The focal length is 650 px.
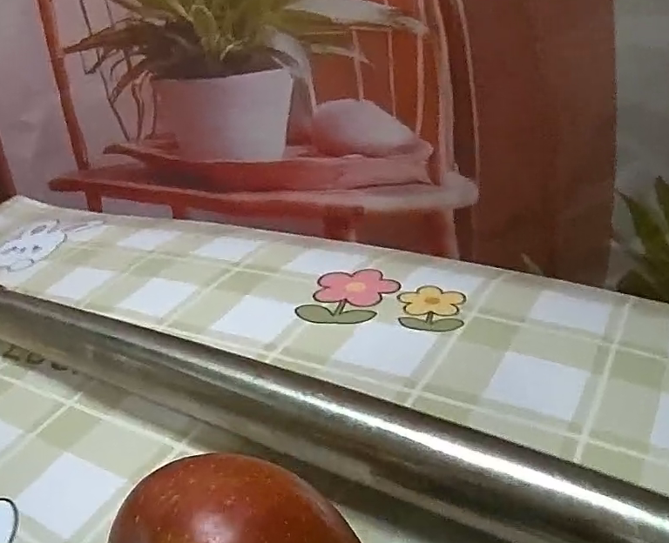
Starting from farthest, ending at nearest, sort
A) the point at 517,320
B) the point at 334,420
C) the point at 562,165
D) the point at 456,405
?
the point at 562,165
the point at 517,320
the point at 456,405
the point at 334,420

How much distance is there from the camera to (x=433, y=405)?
240 mm

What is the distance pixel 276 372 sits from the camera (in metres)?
0.228

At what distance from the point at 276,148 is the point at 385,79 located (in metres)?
0.125

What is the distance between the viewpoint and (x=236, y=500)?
11.1 cm

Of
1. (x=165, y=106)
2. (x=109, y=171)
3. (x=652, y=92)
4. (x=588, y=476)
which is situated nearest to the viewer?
(x=588, y=476)

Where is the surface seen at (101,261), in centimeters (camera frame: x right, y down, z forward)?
(-14.8, -1.0, 40.2)

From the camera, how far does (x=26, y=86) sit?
2.204 ft

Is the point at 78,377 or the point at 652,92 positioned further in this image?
the point at 652,92

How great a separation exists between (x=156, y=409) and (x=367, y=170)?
1.161 feet

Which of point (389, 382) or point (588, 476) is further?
point (389, 382)

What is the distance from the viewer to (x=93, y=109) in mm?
655

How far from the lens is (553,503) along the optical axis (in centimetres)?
16.5

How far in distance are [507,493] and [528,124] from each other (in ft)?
1.250

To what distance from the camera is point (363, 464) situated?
19.6 cm

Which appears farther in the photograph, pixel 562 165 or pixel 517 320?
pixel 562 165

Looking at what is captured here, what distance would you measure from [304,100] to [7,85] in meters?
0.377

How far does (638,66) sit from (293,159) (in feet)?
1.013

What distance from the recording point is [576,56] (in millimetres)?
446

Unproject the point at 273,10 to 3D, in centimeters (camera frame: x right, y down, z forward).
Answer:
(-4.3, -22.4, 52.1)

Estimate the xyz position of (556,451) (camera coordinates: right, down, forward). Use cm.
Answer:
(7.9, 5.9, 21.3)

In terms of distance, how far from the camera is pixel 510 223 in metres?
0.539

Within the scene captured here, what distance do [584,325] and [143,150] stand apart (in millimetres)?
508
